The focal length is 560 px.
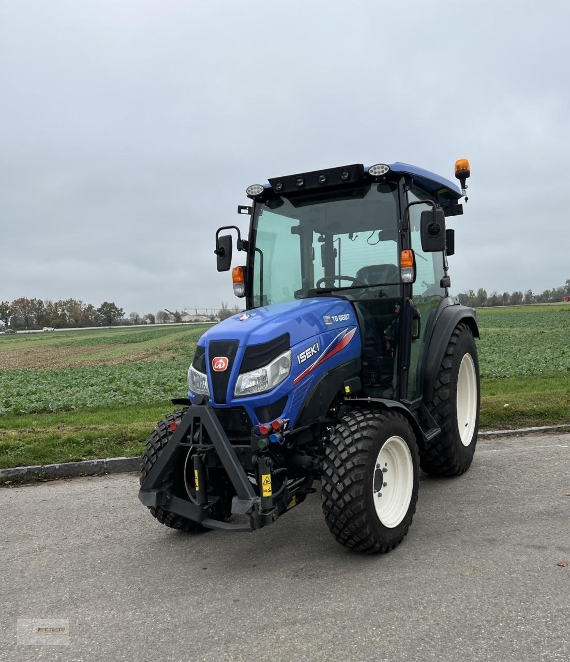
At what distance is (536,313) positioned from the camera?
54.2m

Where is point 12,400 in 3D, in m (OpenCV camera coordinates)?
(-5.96, 1.52, 12.30)

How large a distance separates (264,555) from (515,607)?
165 cm

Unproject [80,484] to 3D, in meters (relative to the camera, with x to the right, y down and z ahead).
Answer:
(-2.14, 1.61, 5.90)

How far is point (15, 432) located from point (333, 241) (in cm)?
550

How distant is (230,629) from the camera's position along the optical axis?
2.96 meters

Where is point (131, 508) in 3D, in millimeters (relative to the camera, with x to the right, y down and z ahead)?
(-1378, 1591, 5043)

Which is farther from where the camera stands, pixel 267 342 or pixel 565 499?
pixel 565 499

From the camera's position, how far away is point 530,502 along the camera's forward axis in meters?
4.64

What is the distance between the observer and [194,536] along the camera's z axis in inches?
171

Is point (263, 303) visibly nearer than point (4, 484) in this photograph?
Yes

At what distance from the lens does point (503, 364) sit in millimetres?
13742

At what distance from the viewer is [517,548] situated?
3.77 metres

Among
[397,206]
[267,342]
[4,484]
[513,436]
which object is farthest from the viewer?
[513,436]

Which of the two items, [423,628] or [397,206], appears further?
[397,206]

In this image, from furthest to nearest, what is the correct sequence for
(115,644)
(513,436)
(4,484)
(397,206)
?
(513,436), (4,484), (397,206), (115,644)

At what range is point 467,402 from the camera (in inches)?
238

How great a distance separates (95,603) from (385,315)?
2.88 m

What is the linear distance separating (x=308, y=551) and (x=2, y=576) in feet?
6.74

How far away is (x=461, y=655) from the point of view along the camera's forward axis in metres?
2.64

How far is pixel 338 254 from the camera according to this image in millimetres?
4711

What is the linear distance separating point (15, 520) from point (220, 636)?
2772 mm

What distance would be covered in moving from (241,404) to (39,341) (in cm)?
6147
